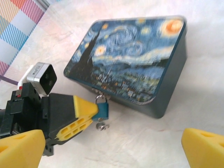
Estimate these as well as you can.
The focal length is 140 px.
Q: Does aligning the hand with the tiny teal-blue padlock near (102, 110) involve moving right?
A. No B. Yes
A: A.
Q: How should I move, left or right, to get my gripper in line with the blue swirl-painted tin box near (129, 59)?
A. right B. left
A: A.
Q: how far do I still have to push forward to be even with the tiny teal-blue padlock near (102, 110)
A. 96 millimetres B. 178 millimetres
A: A.
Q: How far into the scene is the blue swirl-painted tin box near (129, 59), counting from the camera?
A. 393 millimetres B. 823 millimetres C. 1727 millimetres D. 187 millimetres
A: D.
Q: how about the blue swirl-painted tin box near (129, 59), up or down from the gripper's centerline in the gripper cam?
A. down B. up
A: B.
